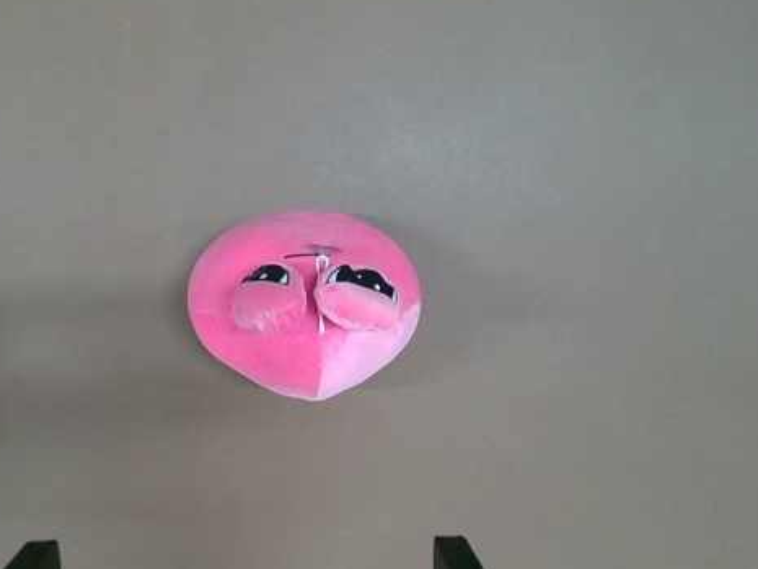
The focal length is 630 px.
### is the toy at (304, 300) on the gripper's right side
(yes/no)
Yes

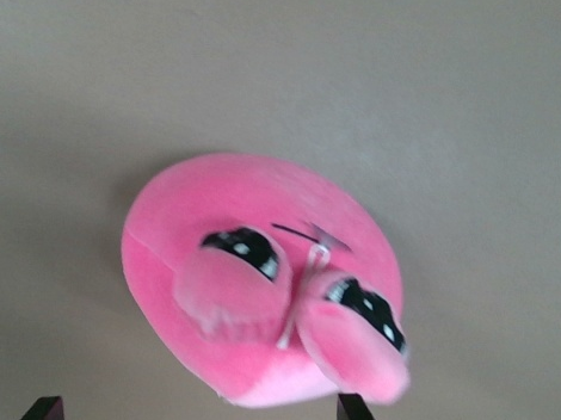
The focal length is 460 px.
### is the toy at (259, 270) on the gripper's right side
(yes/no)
Yes

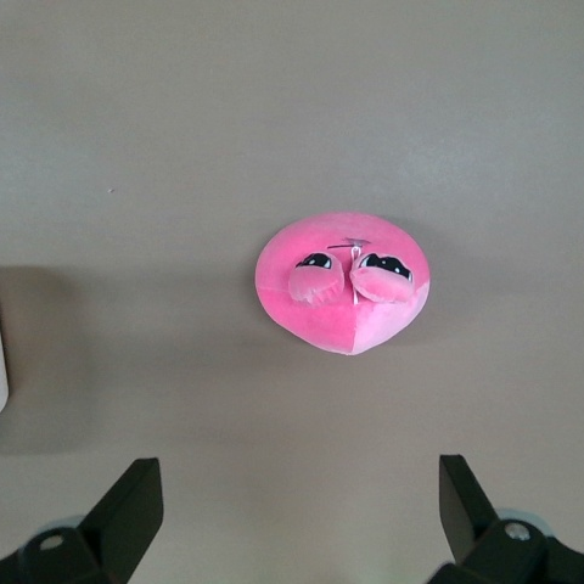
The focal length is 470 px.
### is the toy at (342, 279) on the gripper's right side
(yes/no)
Yes

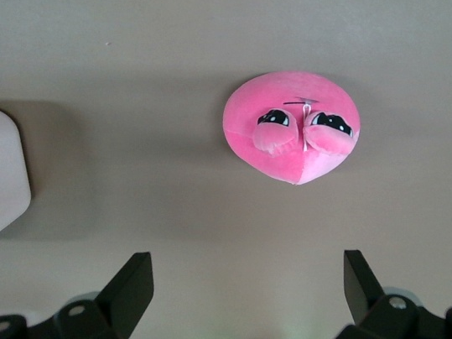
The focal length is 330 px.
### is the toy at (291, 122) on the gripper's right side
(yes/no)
Yes

